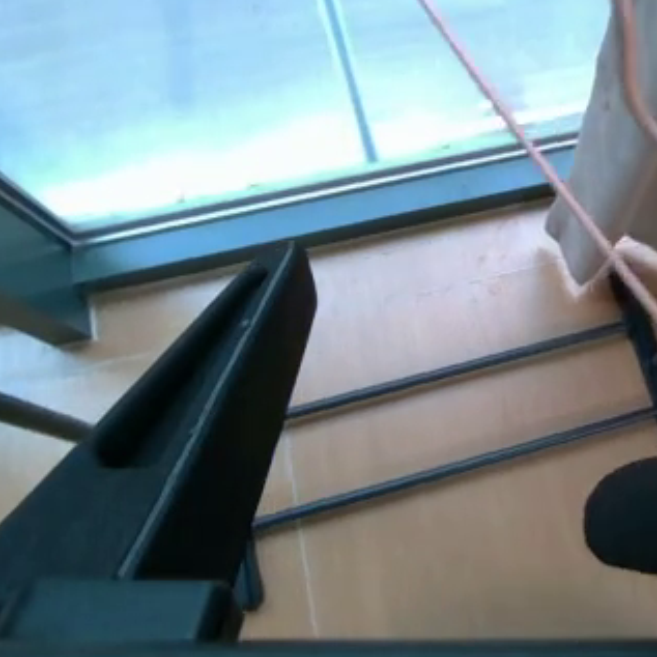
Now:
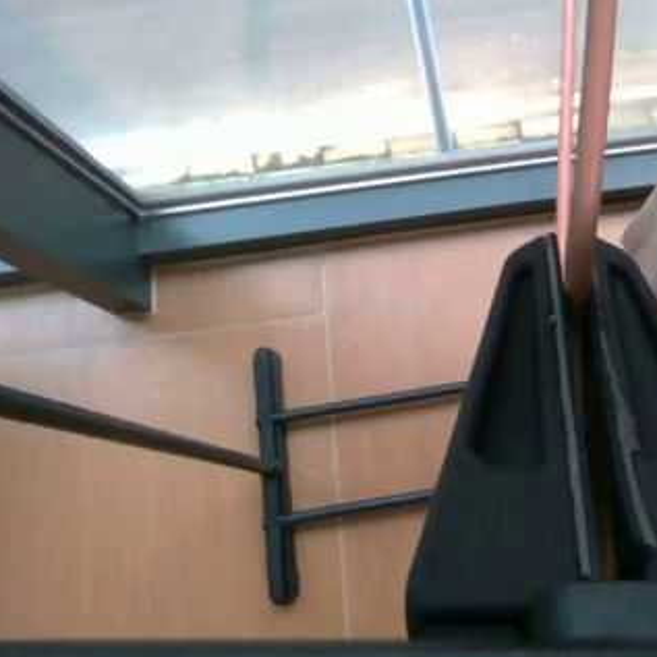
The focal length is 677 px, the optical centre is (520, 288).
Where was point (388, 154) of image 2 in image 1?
[316, 171]
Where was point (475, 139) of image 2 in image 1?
[399, 150]
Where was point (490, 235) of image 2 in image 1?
[422, 238]
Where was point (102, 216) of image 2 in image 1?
[37, 248]
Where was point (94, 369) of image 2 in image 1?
[38, 405]
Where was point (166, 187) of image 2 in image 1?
[98, 216]
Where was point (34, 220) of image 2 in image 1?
out of view
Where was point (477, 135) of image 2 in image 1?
[401, 146]
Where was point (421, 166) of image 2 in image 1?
[348, 178]
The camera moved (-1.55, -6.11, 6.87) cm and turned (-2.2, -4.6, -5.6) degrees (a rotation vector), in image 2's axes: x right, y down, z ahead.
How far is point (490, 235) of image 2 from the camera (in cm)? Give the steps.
In image 1: (422, 238)
Lens distortion: small
With the camera's turn undone = (422, 238) rotated by (2.2, 4.6, 5.6) degrees = (483, 206)
Parallax in y = 206 - 235 = -29 px
Pixels from centre = 206 - 288 = -82 px
Depth = (focal length * move down - pixels from centre * move ahead) / parallax = (677 * (-6.11) - (-82) * 6.87) / (-29) = (-4136.47 - (-563.34)) / (-29) = -3573.13 / (-29) = 123.2 cm
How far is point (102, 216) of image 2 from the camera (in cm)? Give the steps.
In image 1: (37, 248)
Lens distortion: too large to triangulate
Depth by eye ≈ 104.9 cm
